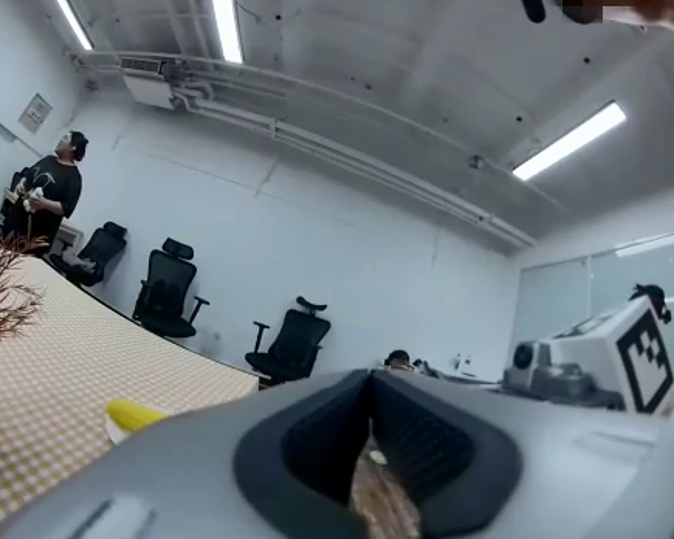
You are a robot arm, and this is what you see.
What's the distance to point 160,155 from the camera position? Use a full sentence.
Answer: In this image, the depth of point 160,155 is roughly 2.63 m.
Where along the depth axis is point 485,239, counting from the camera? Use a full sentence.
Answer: The estimated depth of point 485,239 from the camera is 3.07 m.
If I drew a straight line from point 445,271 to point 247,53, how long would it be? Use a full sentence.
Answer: Going straight from point 445,271 to point 247,53 covers 3.84 m.
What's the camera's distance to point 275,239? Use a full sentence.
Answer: The range from the camera to point 275,239 is 2.67 m.
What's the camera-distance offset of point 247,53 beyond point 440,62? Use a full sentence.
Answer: Compared with point 440,62, point 247,53 is farther from the lens by 0.44 m.
